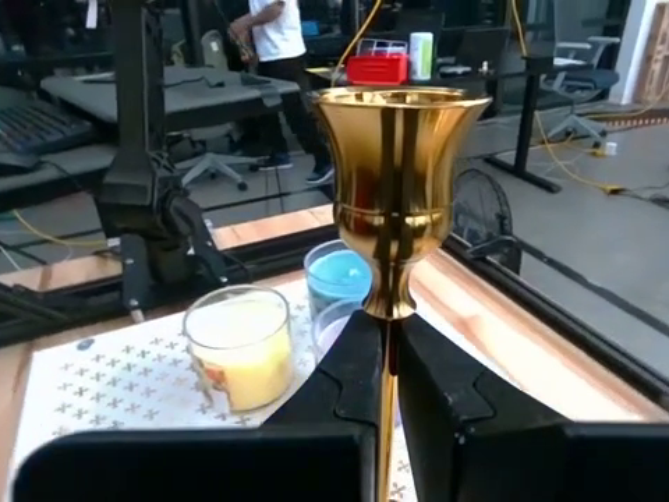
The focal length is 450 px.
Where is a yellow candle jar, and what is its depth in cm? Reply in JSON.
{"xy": [237, 318], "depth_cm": 22.7}
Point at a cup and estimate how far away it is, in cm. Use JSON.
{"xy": [336, 269], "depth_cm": 26.9}
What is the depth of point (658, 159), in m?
3.471
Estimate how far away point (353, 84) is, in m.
2.350
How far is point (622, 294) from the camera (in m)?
1.979
